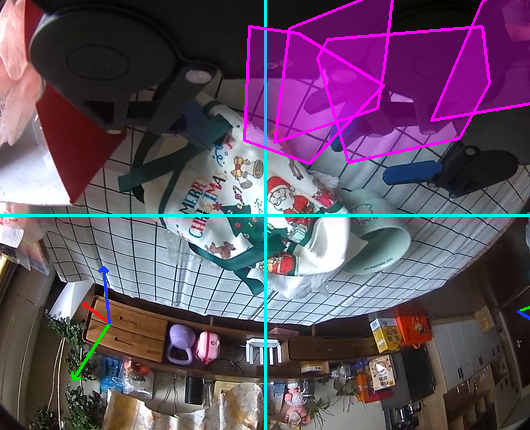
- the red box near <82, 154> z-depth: 15.1 cm
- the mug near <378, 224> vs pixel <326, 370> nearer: The mug near <378, 224>
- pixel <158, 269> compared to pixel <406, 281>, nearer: Pixel <158, 269>
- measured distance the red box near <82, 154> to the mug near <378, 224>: 27.2 cm
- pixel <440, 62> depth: 4.2 cm
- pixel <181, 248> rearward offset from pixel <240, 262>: 14.2 cm
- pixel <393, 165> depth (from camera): 26.3 cm
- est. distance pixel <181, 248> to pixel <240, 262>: 17.7 cm
